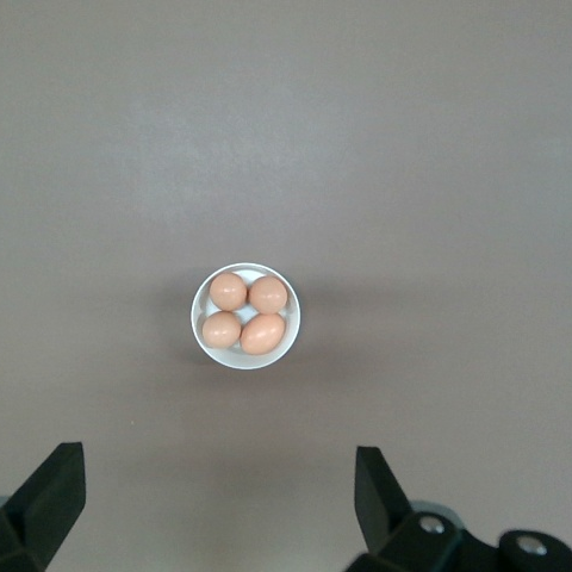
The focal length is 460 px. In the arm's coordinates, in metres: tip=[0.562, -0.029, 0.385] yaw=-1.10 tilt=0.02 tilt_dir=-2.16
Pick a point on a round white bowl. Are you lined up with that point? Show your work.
Round white bowl: at (248, 364)
Spot straight below the gripper: (238, 301)
Error right in the image: about 0.010 m
Error up in the image: about -0.073 m
Image right, in the arm's axes = (cos(yaw), sin(yaw)) = (cos(-1.10), sin(-1.10)) = (0.454, -0.891)
Image up, in the arm's axes = (-sin(yaw), cos(yaw)) = (0.891, 0.454)
Move = error right * image right + error up * image up = 0.010 * (0.454, -0.891) + (-0.073) * (0.891, 0.454) = (-0.061, -0.042) m
Target = tip + move = (0.562, -0.029) + (-0.061, -0.042) = (0.501, -0.071) m
Distance to move = sqrt((-0.061)^2 + (-0.042)^2) = 0.074 m
Lined up (within 0.02 m)? 0.074 >= 0.02, so no
